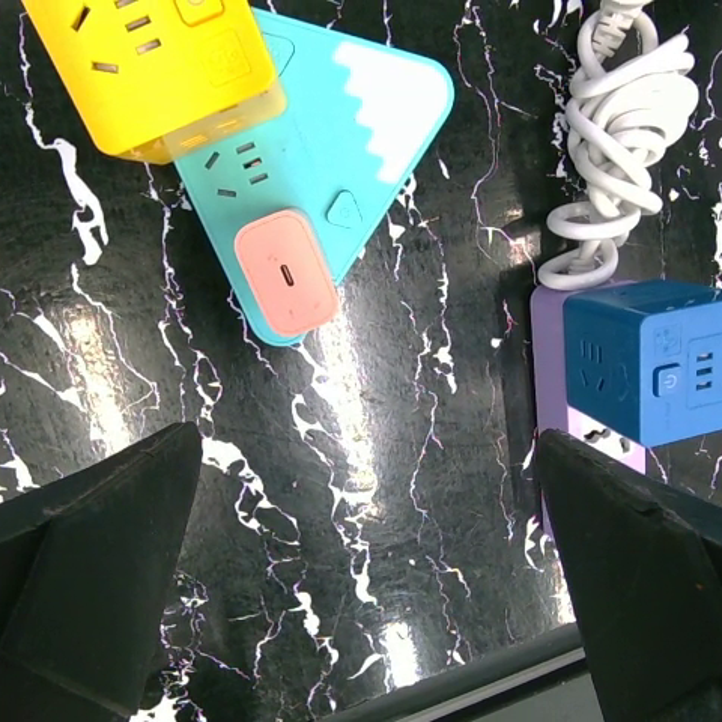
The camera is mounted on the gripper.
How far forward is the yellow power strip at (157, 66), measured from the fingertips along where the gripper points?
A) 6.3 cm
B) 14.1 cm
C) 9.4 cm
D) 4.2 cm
C
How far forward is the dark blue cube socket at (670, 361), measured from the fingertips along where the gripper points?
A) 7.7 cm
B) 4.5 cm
A
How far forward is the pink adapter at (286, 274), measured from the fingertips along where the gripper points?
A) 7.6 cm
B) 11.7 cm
A
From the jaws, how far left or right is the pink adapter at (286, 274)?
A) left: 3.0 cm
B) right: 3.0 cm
A
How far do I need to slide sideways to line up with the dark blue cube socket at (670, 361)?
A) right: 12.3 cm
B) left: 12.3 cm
A
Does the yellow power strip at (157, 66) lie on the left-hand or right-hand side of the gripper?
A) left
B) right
A
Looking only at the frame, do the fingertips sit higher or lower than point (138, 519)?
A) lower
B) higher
B
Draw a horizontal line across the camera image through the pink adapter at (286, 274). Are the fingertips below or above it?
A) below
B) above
A
